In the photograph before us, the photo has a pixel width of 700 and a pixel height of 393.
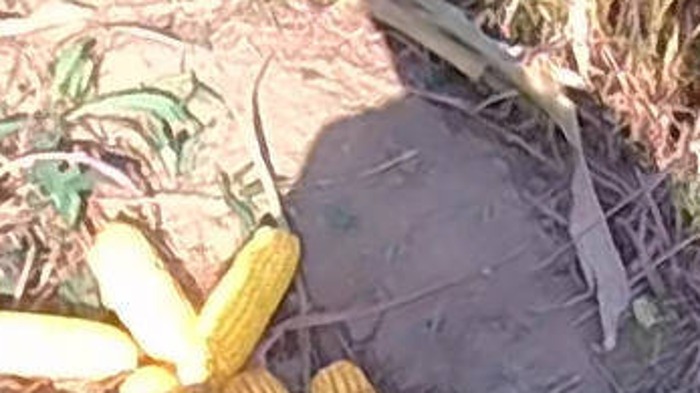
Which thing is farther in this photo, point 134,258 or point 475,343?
point 134,258

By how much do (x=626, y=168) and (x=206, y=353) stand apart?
0.559 m

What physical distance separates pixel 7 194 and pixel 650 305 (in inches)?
25.15

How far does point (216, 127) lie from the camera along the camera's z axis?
127.2 cm

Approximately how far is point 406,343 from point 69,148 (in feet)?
1.407

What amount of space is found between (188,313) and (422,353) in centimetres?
21.2

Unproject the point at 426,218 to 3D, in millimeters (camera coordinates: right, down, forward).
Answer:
(73, 21, 1158)

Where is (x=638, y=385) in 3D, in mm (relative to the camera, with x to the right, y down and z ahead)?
(241, 159, 1003)

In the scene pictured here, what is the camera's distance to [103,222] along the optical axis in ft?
3.941

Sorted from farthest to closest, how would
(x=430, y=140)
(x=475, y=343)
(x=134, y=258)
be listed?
(x=430, y=140) → (x=134, y=258) → (x=475, y=343)

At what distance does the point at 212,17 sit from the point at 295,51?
0.376ft

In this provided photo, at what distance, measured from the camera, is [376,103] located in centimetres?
134.8

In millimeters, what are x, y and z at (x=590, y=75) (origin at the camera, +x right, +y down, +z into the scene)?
(288, -146, 1454)

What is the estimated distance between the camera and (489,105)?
53.01 inches

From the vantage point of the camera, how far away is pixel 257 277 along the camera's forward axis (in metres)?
1.078

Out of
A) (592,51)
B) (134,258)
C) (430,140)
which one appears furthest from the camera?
(592,51)

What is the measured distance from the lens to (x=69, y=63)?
4.485 feet

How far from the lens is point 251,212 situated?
46.74 inches

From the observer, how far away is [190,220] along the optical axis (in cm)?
121.0

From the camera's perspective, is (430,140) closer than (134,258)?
No

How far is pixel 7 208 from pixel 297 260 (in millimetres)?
314

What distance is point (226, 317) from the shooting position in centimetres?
104.6

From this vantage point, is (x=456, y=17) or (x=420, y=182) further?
(x=456, y=17)
